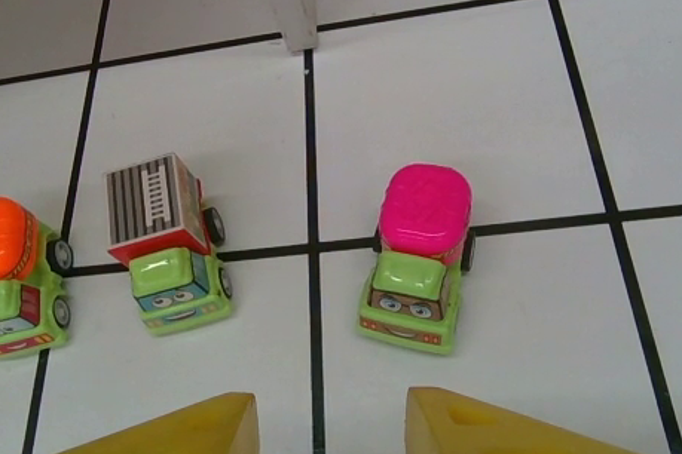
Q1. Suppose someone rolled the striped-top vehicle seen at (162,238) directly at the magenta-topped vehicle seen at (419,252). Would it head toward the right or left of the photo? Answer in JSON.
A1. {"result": "right"}

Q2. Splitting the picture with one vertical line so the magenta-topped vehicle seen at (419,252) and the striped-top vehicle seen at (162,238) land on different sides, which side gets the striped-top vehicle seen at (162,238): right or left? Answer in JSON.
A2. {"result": "left"}

